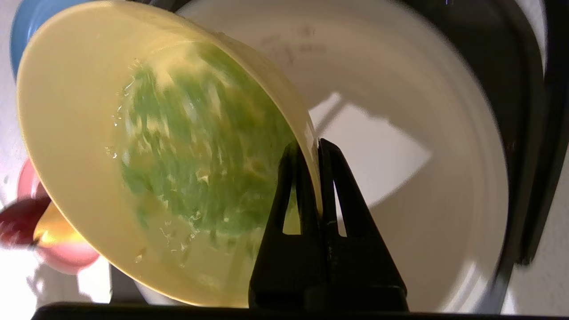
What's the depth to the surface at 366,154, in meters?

Roughly 0.265 m from the viewpoint.

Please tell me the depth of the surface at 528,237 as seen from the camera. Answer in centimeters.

That's 26.4 cm.

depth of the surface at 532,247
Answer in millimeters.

The surface at 532,247 sits about 264 mm away.

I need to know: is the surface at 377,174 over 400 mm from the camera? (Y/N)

N.

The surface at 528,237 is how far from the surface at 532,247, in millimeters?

Best guess: 11 mm.

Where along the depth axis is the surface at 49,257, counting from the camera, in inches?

Roughly 18.7 in.

